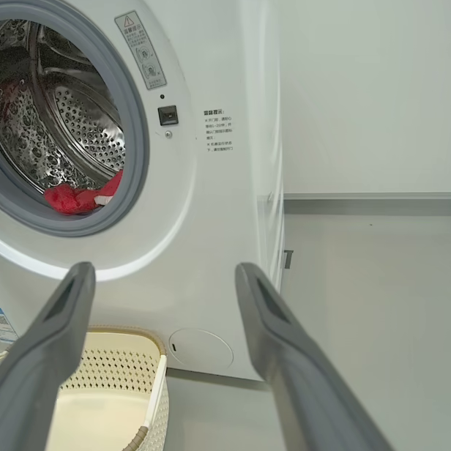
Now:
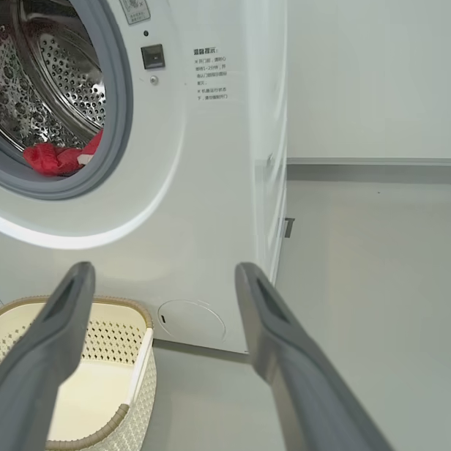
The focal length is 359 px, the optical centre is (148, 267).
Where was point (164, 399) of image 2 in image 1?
[177, 425]
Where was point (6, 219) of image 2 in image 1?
[27, 254]
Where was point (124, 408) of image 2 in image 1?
[144, 430]
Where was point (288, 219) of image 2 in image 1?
[287, 251]
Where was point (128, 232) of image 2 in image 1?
[143, 265]
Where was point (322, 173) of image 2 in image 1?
[317, 207]
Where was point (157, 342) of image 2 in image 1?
[169, 370]
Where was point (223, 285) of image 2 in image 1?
[231, 313]
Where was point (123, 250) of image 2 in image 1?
[137, 281]
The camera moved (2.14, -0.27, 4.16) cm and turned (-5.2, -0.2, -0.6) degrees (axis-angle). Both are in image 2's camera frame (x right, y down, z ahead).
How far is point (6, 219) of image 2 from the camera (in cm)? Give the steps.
In image 1: (27, 254)
Lens distortion: small
Corrected for the turn = (27, 254) rotated by (5.2, 0.2, 0.6) degrees = (28, 220)
Shift in x = 28 - 6 = 22 px
Pixels from centre = 28 - 148 = -120 px
Depth = (focal length * move right - pixels from centre * move ahead) / shift = (359 * 2.14 - (-120) * 4.16) / 22 = (768.26 - (-499.2)) / 22 = 1267.46 / 22 = 57.6 cm
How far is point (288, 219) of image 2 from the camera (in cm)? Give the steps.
In image 1: (287, 251)
Lens distortion: small
Corrected for the turn = (287, 251) rotated by (5.2, 0.2, 0.6) degrees = (290, 220)
Shift in x = 290 - 288 = 2 px, too small to triangulate
Estimated depth ≈ 88.3 cm
